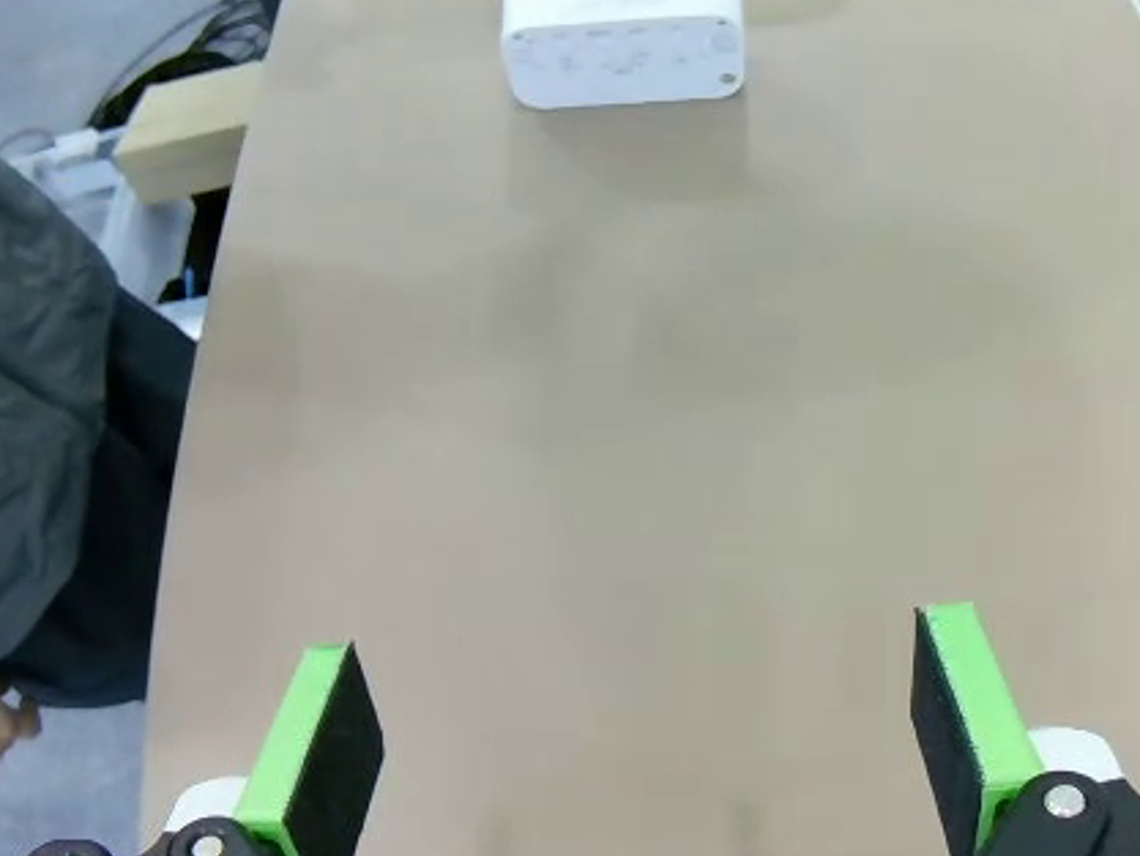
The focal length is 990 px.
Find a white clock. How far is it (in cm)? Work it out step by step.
Position in the image: (624, 31)
Opposite edges: (501, 42), (741, 28)
Span in pixels = sqrt((741 - 501)**2 + (42 - 28)**2) = 240 px
Physical span ~ 13.3 cm
Distance = focal length * physical span / span in pixels = 990 * 13.3 / 240 = 54.9 cm
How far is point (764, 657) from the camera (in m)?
0.42
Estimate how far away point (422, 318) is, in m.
0.52
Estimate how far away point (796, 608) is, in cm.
42.7
